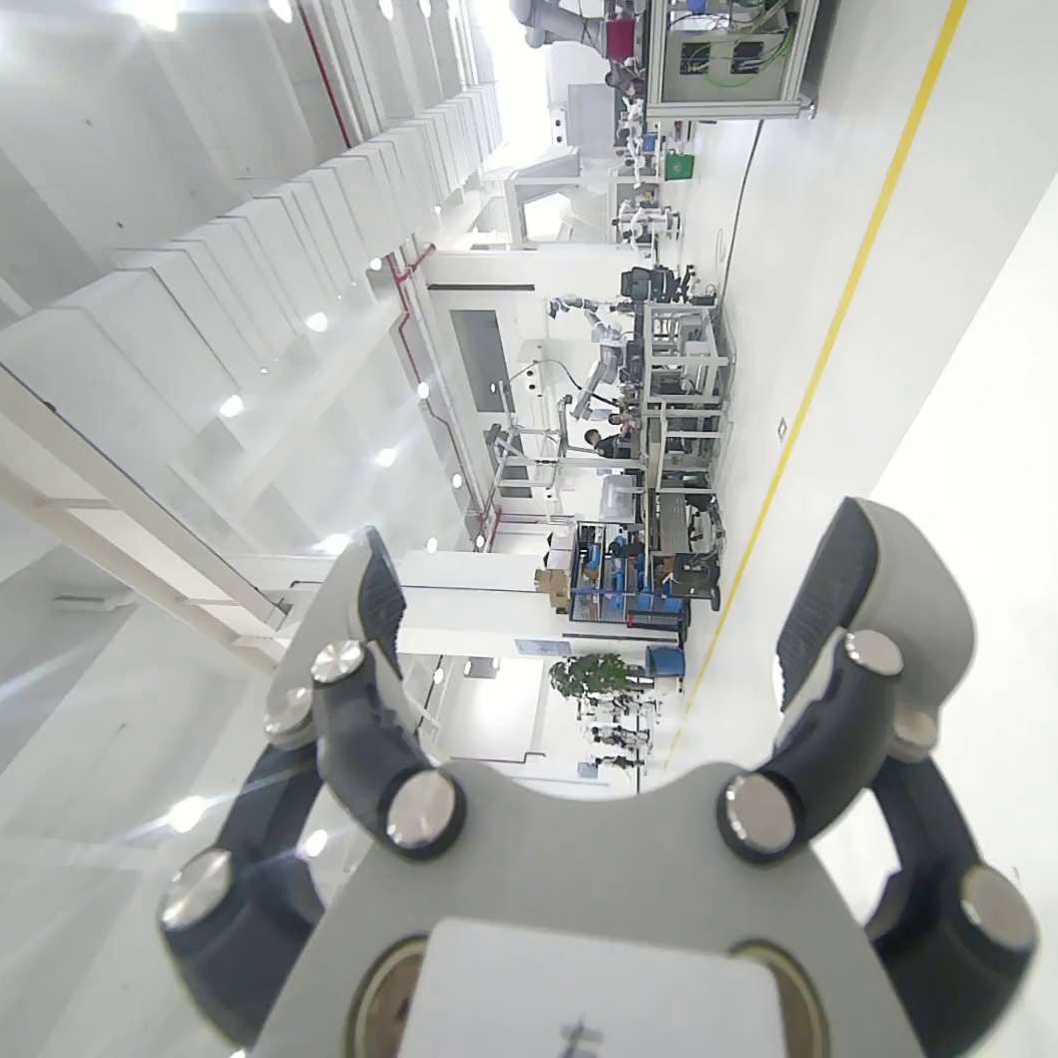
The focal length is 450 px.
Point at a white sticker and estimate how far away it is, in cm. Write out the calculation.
Position in the image: (494, 990)
Edge pixels: (417, 988), (775, 988)
Apparent size = 775 - 417 = 358 px
Real size ≈ 3.6 cm
Depth = focal length × real size / apparent size = 450 × 3.6 / 358 = 4.5 cm
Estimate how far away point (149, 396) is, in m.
2.458
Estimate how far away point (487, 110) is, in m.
5.551
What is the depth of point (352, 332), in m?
4.356
